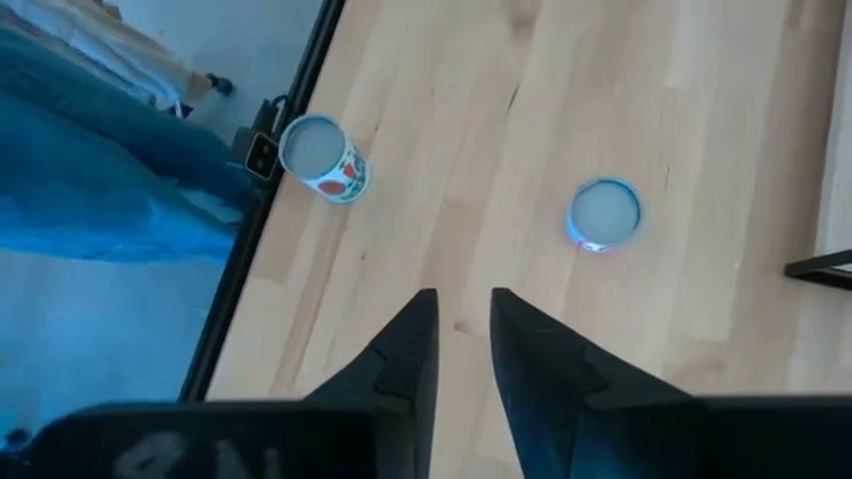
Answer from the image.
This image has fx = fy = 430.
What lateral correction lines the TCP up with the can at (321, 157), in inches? 4.3 in left
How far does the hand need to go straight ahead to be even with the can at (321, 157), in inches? 12.3 in
